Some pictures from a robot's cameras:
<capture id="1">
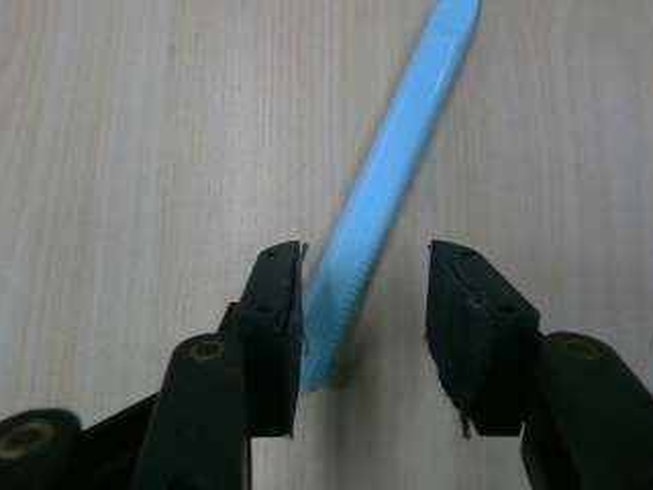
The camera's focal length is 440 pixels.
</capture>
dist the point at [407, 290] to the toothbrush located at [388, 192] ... 2.7 centimeters
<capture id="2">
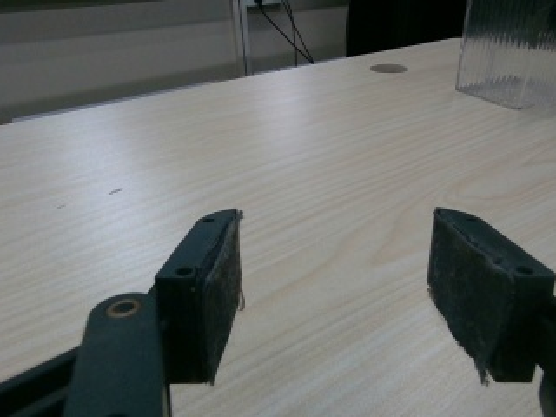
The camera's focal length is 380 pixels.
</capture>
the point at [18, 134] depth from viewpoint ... 34.6 centimeters
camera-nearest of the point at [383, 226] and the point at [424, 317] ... The point at [424, 317]
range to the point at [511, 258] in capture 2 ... 7.0 centimeters
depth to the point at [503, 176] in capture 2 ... 24.5 centimeters
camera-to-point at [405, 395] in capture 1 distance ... 11.5 centimeters
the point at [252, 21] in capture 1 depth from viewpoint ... 13.3 centimeters
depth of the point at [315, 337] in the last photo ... 15.1 centimeters
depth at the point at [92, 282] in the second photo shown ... 18.6 centimeters
